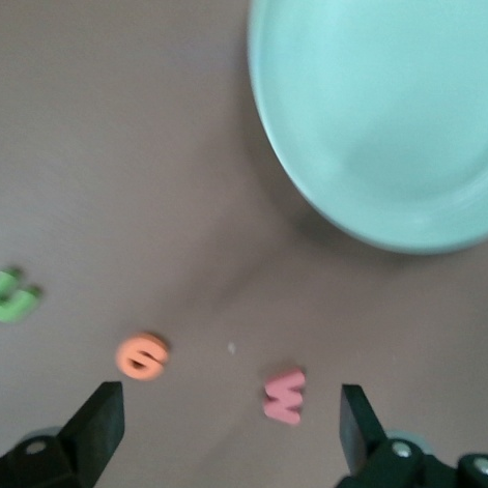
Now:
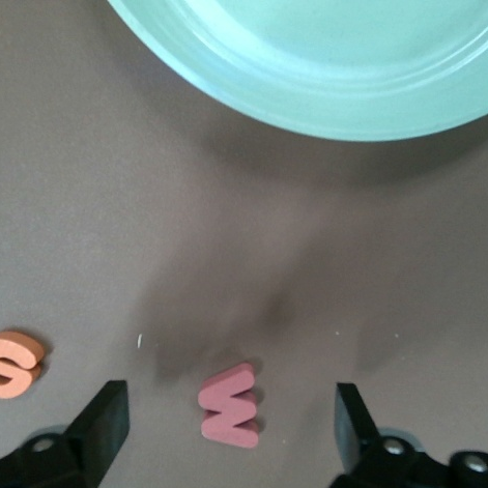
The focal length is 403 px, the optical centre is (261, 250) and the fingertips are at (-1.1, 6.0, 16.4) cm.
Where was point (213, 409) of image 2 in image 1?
[275, 396]
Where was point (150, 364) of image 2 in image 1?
[238, 364]
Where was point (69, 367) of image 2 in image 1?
[183, 362]
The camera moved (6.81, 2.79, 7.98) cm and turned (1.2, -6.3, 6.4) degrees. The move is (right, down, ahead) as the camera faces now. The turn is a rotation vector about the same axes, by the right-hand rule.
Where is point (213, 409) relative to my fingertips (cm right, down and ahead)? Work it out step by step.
Match in image 1: (275, 396)
Lens distortion: small
With the camera's turn undone = (275, 396) rotated by (-1.2, 6.3, -6.4) degrees = (337, 402)
Disparity in x = 337 - 213 = 124 px
Pixels from centre = 337 - 261 = 76 px
Depth = (focal length · move right - pixels from centre · move ahead) / disparity = (403 · 6.81 - 76 · 7.98) / 124 = (2744.43 - 606.48) / 124 = 2137.95 / 124 = 17.2 cm
Right of the camera = (x - centre x) · depth / focal length = (213 - 261) · 17.2 / 403 = -2.0 cm
Down from the camera = (y - centre y) · depth / focal length = (409 - 250) · 17.2 / 403 = 6.8 cm
From the fingertips = (right, down, depth) - fingertips = (-2.0, 6.8, 17.2) - (-1.1, 6.0, 16.4) = (-0.9, 0.8, 0.8) cm
Would the fingertips close on that exact spot? maybe
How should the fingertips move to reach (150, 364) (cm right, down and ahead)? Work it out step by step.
Match in image 1: (238, 364)
Lens distortion: small
With the camera's turn undone = (238, 364) rotated by (-1.2, 6.3, -6.4) degrees = (296, 373)
Disparity in x = 296 - 150 = 146 px
Pixels from centre = 296 - 261 = 35 px
Depth = (focal length · move right - pixels from centre · move ahead) / disparity = (403 · 6.81 - 35 · 7.98) / 146 = (2744.43 - 279.3) / 146 = 2465.13 / 146 = 16.9 cm
Right of the camera = (x - centre x) · depth / focal length = (150 - 261) · 16.9 / 403 = -4.7 cm
Down from the camera = (y - centre y) · depth / focal length = (364 - 250) · 16.9 / 403 = 4.8 cm
From the fingertips = (right, down, depth) - fingertips = (-4.7, 4.8, 16.9) - (-1.1, 6.0, 16.4) = (-3.6, -1.2, 0.5) cm
Would the fingertips close on that exact spot? maybe
